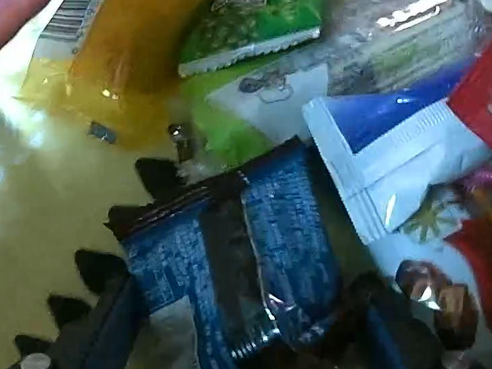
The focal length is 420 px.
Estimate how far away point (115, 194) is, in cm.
12.3
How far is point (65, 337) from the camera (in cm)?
7.8
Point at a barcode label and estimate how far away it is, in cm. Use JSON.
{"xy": [65, 32], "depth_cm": 12.4}
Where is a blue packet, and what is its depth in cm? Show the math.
Position in the image: (234, 267)
Edges: (204, 180), (269, 345)
Span in pixels = sqrt((269 - 204)**2 + (345 - 180)**2) = 177 px
Physical span ~ 4.2 cm
Depth = focal length * physical span / span in pixels = 420 * 4.2 / 177 = 10.0 cm
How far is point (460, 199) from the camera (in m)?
0.09
